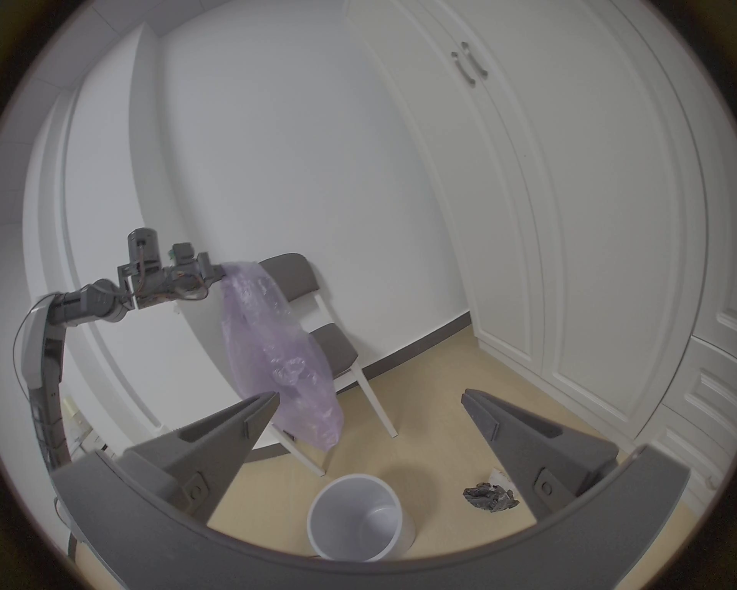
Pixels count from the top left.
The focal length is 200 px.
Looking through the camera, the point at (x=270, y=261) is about 78.3 centimeters away.
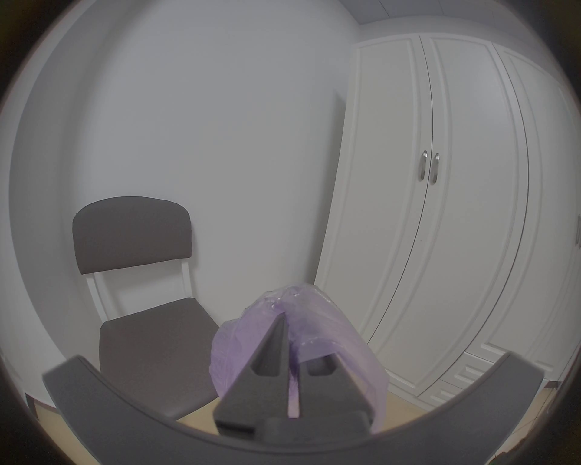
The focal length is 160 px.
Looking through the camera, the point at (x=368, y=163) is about 58.4 centimeters away.
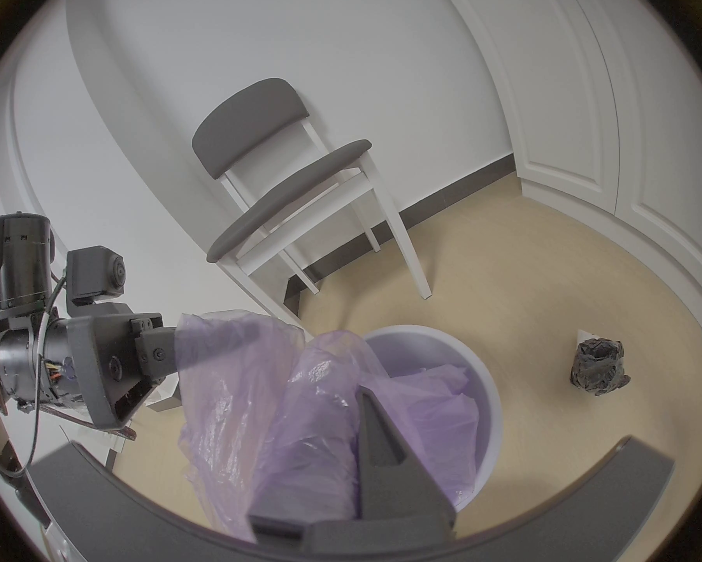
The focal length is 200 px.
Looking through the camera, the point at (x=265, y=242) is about 37.5 centimeters away.
